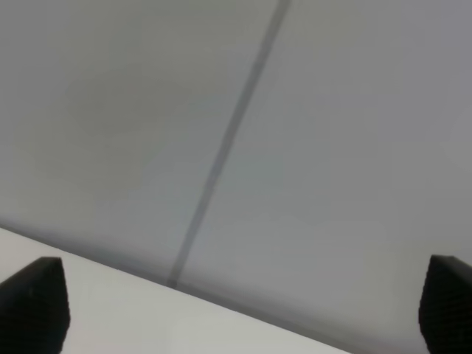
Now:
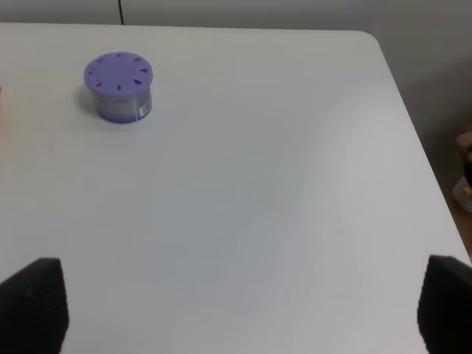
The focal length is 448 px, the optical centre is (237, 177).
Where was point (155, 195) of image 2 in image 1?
out of view
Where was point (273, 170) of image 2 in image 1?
out of view
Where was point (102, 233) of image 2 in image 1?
out of view
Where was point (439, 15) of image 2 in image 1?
out of view
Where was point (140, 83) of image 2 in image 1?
out of view
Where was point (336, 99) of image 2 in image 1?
out of view
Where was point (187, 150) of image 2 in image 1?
out of view
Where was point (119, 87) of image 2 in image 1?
out of view
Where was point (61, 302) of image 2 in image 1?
on the gripper
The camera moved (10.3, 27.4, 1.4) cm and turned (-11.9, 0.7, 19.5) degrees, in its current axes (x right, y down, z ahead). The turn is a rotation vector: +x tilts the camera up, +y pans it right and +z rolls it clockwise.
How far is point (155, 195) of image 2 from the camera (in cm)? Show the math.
Same point in image 1: out of view, so can't triangulate
Depth ≈ 47.8 cm
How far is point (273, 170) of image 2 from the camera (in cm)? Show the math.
Same point in image 1: out of view, so can't triangulate
Depth ≈ 51.3 cm
